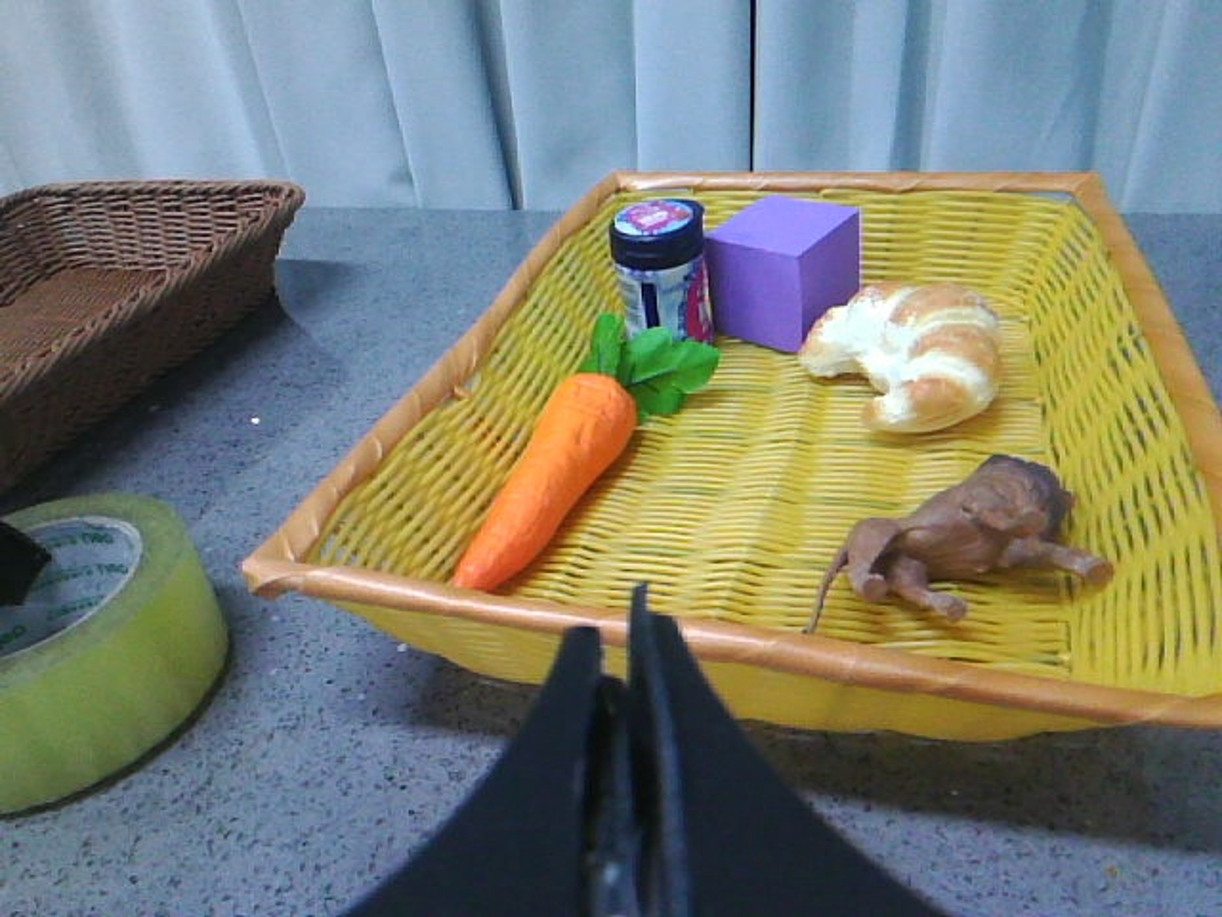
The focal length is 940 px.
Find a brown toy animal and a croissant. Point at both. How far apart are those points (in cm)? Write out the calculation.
Brown toy animal: at (976, 524), depth ≈ 33.3 cm
Croissant: at (907, 344), depth ≈ 43.8 cm
Difference in the image plane ≈ 7.4 cm
Depth difference = 43.8 - 33.3 = 10.5 cm
Total distance = √(difference in the image plane² + depth difference²) = √(7.4² + 10.5²) = 12.8 cm
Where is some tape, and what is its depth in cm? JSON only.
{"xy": [86, 640], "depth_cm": 30.5}
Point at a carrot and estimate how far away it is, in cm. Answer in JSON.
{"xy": [554, 459], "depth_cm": 39.1}
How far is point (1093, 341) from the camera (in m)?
0.423
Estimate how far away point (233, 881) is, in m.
0.283
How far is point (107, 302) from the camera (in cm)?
63.9
